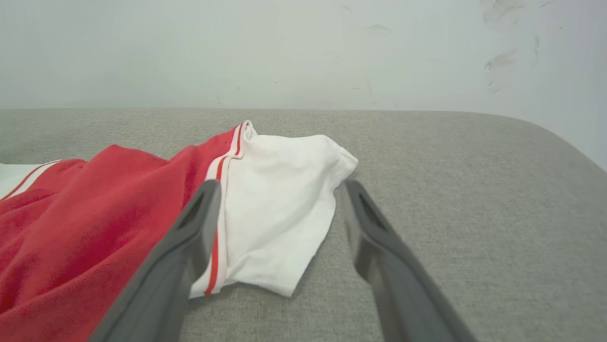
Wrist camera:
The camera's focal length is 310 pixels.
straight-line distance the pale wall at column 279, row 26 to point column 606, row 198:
0.44m.
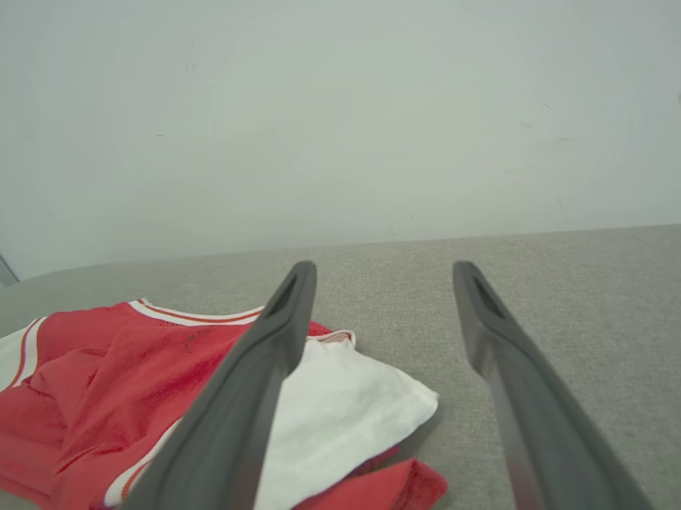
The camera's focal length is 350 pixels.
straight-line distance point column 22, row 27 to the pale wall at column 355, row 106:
0.58m.
